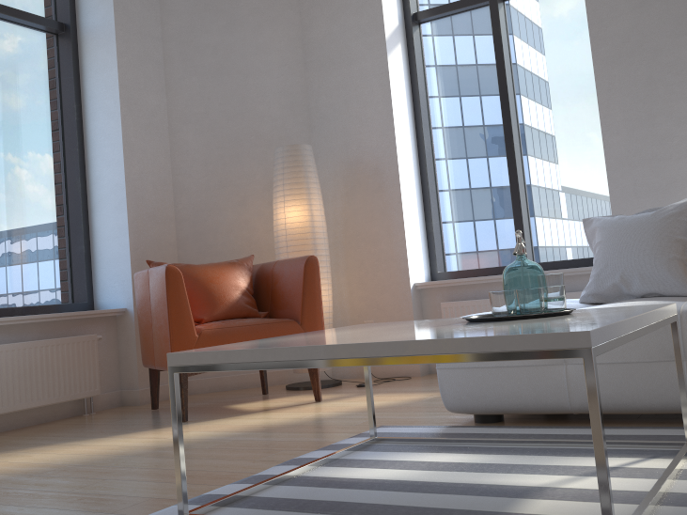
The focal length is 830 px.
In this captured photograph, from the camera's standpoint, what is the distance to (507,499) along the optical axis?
7.04 ft

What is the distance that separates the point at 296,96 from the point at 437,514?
4.20 m

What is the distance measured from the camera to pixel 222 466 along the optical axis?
2940mm

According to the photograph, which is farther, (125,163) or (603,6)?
(125,163)

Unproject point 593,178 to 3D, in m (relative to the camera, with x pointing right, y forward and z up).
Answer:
(1.58, 5.36, 0.51)

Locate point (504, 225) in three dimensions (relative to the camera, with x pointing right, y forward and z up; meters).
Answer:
(1.07, 5.64, 0.22)

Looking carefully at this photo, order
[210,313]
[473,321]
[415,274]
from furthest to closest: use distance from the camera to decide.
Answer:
1. [415,274]
2. [210,313]
3. [473,321]

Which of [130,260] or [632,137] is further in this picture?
[130,260]

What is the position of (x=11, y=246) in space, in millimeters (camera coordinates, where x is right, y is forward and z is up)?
(-1996, 4927, 63)

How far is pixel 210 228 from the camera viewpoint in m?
5.61

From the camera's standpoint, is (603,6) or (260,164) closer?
(603,6)

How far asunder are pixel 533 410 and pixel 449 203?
2.77 meters

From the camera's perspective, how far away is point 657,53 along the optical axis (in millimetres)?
4721

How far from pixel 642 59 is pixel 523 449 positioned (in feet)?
9.45

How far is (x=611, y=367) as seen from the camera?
3.06 metres

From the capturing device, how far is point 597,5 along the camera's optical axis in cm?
488

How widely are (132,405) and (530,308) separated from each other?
335cm

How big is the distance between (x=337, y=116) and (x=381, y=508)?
155 inches

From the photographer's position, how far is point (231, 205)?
223 inches

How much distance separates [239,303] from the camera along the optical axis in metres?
4.61

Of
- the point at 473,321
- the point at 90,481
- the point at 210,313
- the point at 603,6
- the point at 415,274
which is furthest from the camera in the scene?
the point at 415,274

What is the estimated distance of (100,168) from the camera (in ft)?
17.3

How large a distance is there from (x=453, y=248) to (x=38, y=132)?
9.42 ft
